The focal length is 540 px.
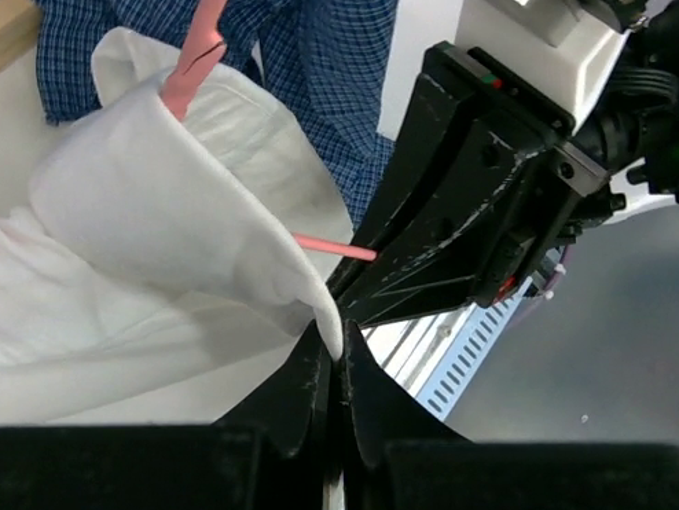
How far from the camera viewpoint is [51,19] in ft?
1.254

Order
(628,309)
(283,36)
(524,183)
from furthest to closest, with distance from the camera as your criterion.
(628,309) → (283,36) → (524,183)

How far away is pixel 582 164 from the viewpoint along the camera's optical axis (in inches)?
7.08

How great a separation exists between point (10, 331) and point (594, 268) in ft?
1.864

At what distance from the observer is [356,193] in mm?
501

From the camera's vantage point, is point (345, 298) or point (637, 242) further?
point (637, 242)

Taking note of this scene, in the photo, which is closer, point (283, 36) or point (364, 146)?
point (283, 36)

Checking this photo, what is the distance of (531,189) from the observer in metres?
0.199

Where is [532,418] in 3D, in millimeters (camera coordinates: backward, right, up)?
(-552, 199, -169)

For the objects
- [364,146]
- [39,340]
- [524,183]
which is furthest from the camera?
[364,146]

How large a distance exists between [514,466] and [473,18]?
19.0 cm

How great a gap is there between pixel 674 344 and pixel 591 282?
0.146 m

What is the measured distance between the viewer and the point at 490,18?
186 millimetres

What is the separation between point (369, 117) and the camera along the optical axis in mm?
412

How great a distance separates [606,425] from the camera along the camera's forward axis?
0.589 meters

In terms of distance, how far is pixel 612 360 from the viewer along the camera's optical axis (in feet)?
1.978

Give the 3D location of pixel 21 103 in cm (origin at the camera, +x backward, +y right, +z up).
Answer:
(-40.5, -24.4, 11.6)

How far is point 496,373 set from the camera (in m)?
0.541

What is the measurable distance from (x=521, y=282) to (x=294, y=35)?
9.60 inches

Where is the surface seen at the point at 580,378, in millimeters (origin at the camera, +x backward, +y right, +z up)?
(-582, 262, -135)

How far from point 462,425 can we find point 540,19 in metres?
0.436

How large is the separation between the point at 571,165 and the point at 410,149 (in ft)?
0.187

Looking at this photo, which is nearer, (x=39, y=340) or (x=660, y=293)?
(x=39, y=340)
